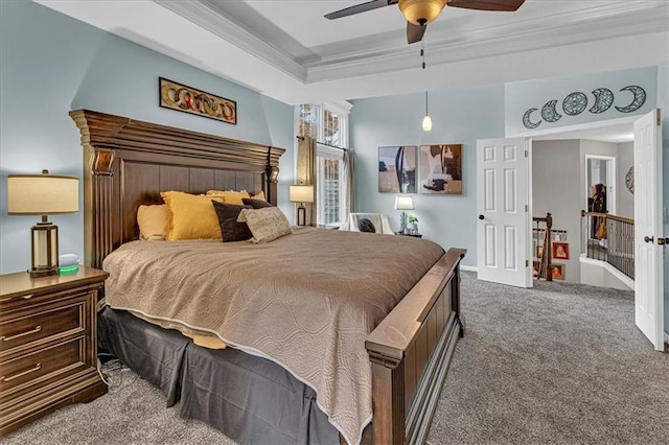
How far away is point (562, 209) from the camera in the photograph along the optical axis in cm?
745

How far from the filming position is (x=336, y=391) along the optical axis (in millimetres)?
1386

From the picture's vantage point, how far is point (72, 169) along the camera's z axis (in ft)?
8.61

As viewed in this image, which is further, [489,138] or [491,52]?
[489,138]

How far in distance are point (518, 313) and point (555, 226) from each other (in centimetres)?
468

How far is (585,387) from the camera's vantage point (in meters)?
2.32

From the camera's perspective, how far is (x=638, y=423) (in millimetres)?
1959

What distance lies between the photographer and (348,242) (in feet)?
9.35

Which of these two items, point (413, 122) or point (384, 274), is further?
point (413, 122)

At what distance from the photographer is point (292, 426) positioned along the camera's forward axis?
1608 mm

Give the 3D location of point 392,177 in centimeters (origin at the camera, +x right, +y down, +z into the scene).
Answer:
(108, -85, 664)

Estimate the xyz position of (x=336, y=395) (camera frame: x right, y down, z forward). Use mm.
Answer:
(6, 674, 1384)

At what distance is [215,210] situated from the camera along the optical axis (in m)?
2.96

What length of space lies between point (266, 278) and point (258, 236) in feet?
3.67

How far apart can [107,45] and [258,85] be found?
5.25 feet

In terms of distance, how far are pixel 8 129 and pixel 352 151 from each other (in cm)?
519

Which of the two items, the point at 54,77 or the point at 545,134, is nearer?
the point at 54,77

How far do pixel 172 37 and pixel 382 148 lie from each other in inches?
173

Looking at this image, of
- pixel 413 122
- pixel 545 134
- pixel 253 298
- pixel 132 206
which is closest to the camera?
pixel 253 298

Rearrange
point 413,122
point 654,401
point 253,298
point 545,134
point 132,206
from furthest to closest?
1. point 413,122
2. point 545,134
3. point 132,206
4. point 654,401
5. point 253,298

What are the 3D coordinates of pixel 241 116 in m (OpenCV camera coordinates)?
(-1.10, -1.26, 4.20)

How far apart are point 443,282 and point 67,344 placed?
229 centimetres

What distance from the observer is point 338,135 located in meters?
6.79
